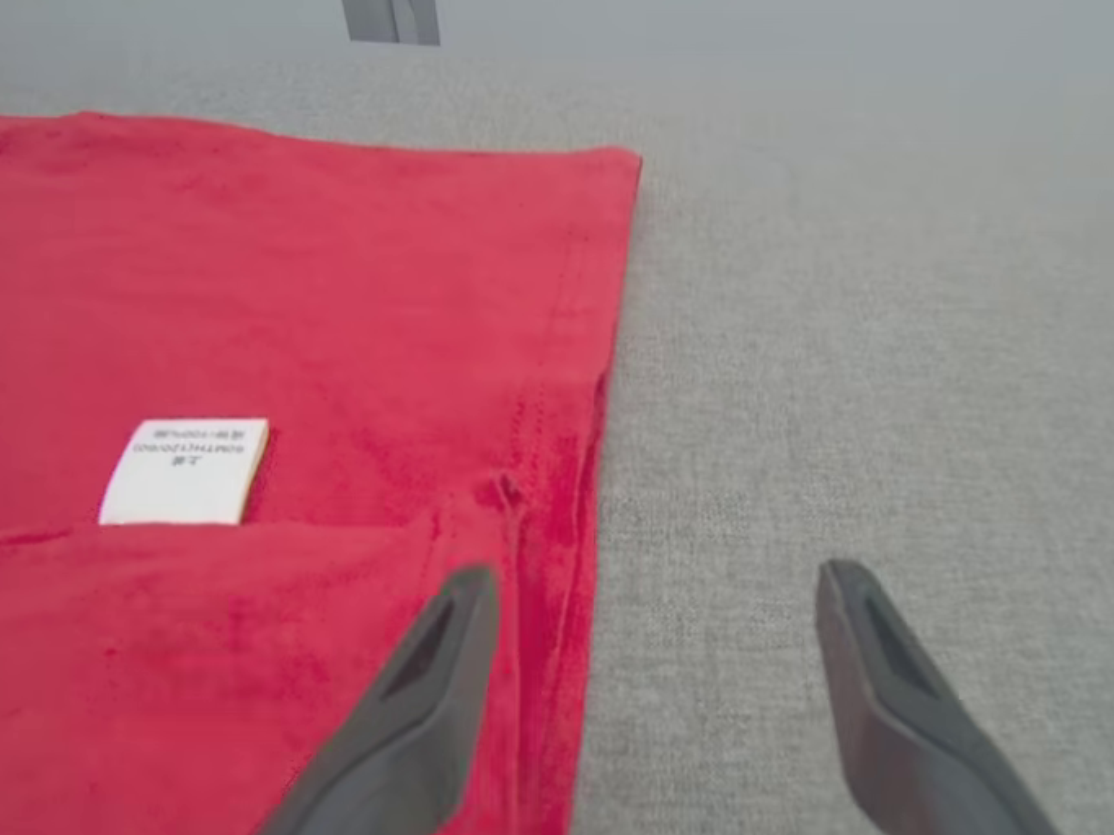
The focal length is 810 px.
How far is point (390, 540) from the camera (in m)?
0.154
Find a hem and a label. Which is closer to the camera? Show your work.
Hem: at (583, 402), depth ~ 18.3 cm
Label: at (186, 470), depth ~ 16.1 cm
Depths: 16.1 < 18.3
Answer: label
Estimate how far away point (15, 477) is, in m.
0.165
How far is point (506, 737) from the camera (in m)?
0.134
